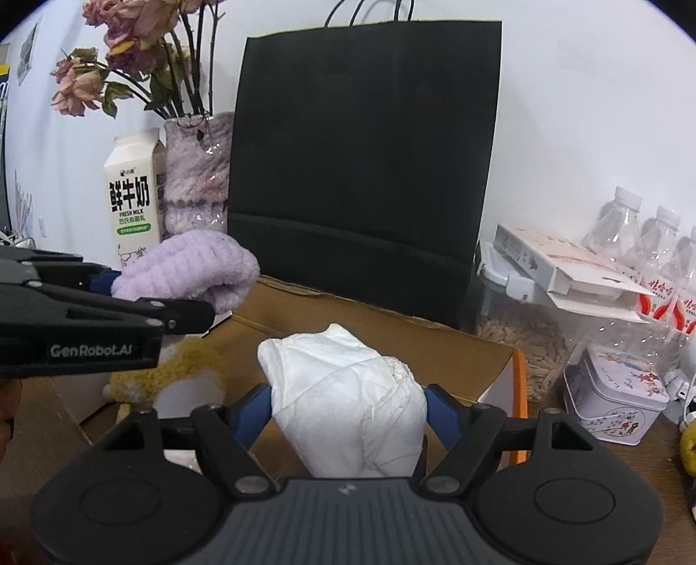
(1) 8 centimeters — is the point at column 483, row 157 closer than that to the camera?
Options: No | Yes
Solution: No
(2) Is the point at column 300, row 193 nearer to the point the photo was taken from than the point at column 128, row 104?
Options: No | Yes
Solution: Yes
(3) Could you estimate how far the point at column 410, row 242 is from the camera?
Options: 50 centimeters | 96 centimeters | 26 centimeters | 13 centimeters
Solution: 26 centimeters
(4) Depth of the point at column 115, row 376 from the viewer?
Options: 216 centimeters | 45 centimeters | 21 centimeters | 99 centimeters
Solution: 21 centimeters
